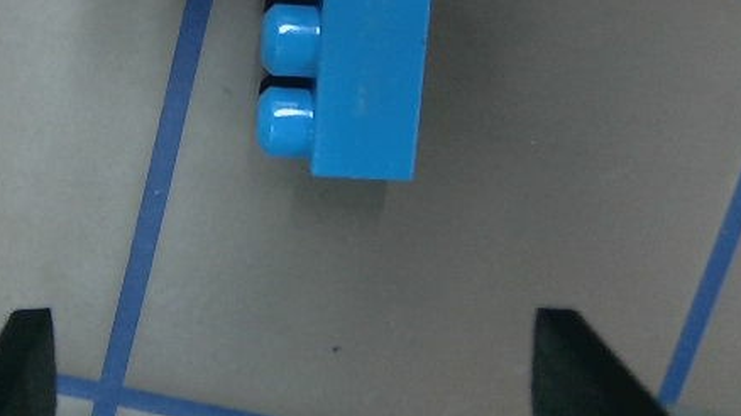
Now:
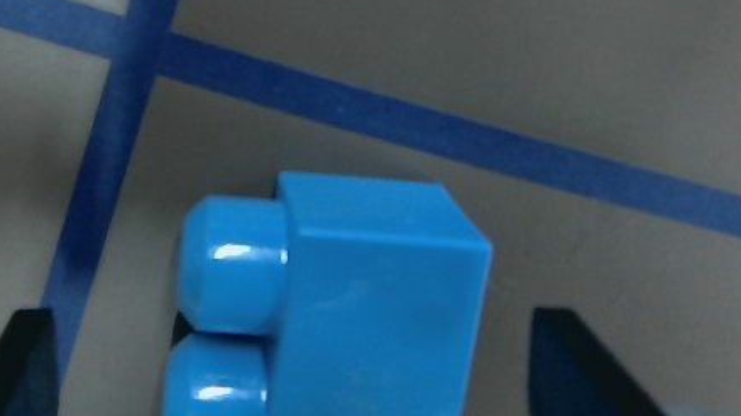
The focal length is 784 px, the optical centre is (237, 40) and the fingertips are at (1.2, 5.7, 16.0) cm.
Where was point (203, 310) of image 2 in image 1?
out of view
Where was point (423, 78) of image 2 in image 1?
out of view
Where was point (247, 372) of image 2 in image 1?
[308, 17]
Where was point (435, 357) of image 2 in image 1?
out of view
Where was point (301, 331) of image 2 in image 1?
out of view
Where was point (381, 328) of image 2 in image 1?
out of view
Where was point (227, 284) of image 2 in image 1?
out of view
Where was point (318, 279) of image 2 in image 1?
out of view
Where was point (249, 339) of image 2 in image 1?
out of view
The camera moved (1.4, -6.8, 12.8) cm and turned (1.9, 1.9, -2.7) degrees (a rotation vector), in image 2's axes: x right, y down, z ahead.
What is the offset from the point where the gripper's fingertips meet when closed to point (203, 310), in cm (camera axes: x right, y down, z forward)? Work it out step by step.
In image 1: out of view, so can't triangulate
Depth by eye ~ 15.4 cm
Right of the camera = (x - centre x) * depth / focal length = (203 - 237) * 15.4 / 784 = -0.7 cm
Down from the camera = (y - centre y) * depth / focal length = (310 - 40) * 15.4 / 784 = 5.3 cm
Offset = (right, down, depth) - fingertips = (-0.7, 5.3, 15.4) - (1.2, 5.7, 16.0) = (-1.9, -0.4, -0.6) cm
Between the fingers? yes
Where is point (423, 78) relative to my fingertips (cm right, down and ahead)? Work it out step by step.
In image 1: out of view, so can't triangulate
Depth by eye ~ 17.7 cm
Right of the camera = (x - centre x) * depth / focal length = (423 - 237) * 17.7 / 784 = 4.2 cm
Down from the camera = (y - centre y) * depth / focal length = (78 - 40) * 17.7 / 784 = 0.9 cm
Offset = (right, down, depth) - fingertips = (4.2, 0.9, 17.7) - (1.2, 5.7, 16.0) = (3.0, -4.8, 1.7) cm
Between the fingers? no
